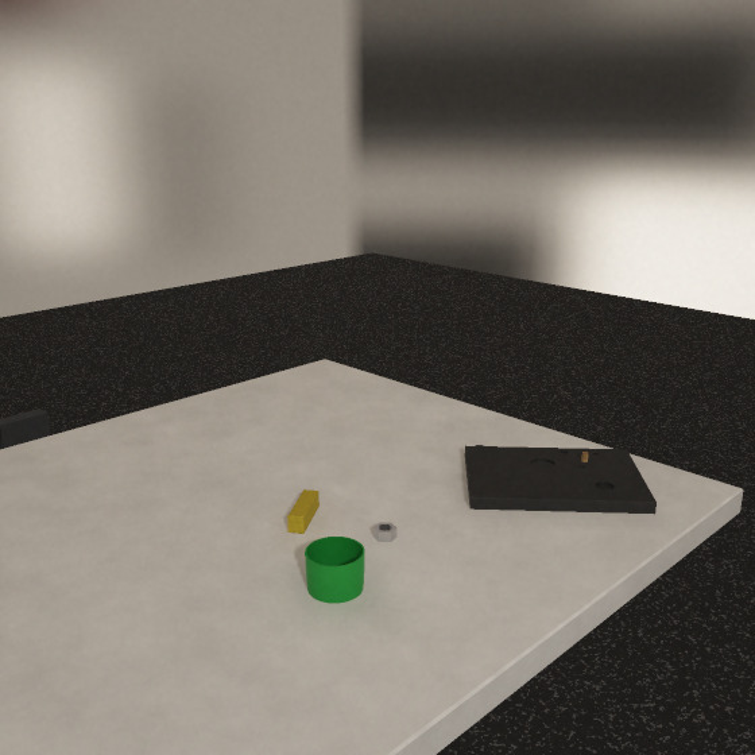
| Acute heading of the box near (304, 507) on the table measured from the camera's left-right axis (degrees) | 79 |
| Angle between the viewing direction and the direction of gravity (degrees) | 72 |
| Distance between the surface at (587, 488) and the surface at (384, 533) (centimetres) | 22.3 |
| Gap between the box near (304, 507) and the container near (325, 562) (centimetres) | 7.2 |
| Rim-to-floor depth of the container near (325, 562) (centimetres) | 2.6 |
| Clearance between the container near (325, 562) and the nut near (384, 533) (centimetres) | 6.0 |
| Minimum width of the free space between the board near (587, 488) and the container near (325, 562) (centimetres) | 16.6 |
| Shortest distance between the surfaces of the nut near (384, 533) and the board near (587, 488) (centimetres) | 9.2 |
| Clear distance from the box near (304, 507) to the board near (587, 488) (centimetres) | 15.1 |
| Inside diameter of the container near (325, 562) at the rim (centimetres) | 4.6 |
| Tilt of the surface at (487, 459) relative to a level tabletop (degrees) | 0 |
